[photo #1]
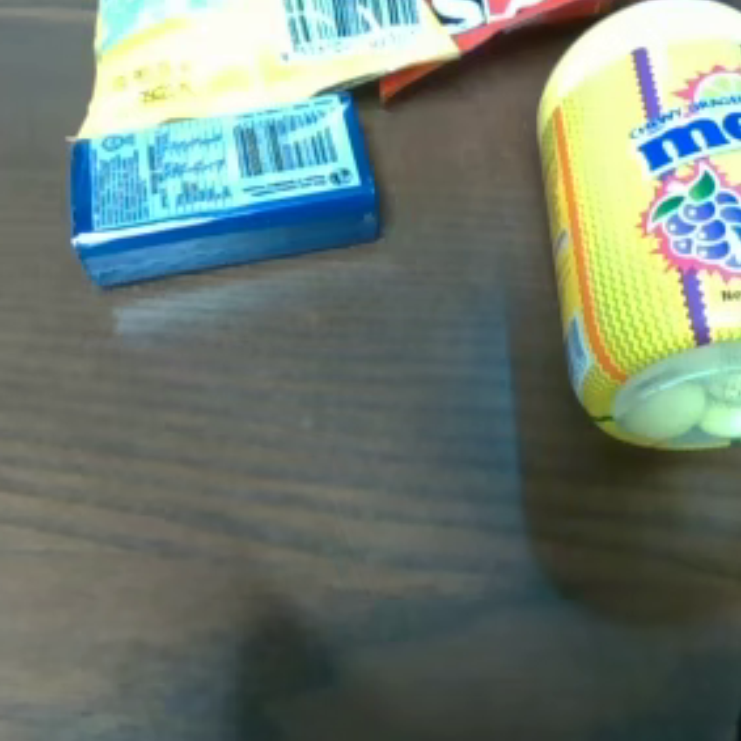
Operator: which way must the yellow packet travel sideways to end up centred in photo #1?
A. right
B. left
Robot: A.
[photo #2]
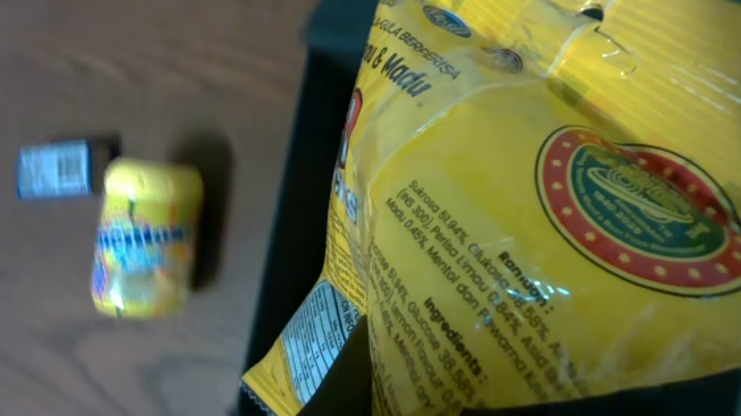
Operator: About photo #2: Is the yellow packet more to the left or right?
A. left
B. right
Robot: B.
